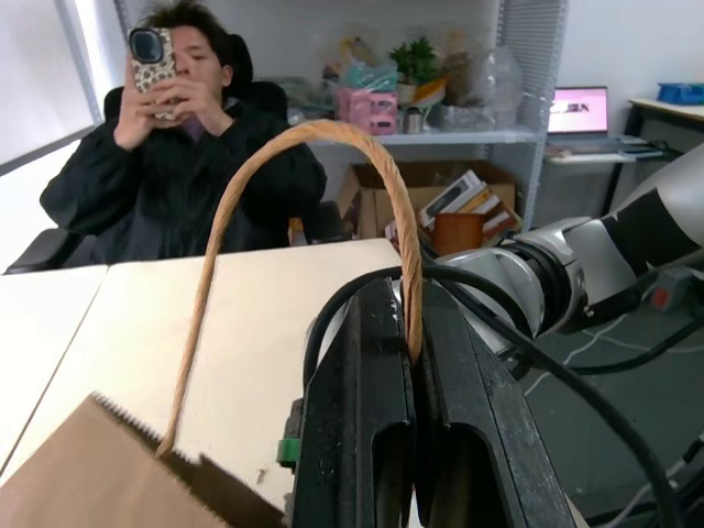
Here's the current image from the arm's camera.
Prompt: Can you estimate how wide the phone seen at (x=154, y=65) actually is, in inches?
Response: 3.1

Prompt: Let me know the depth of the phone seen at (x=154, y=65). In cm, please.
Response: 79.3

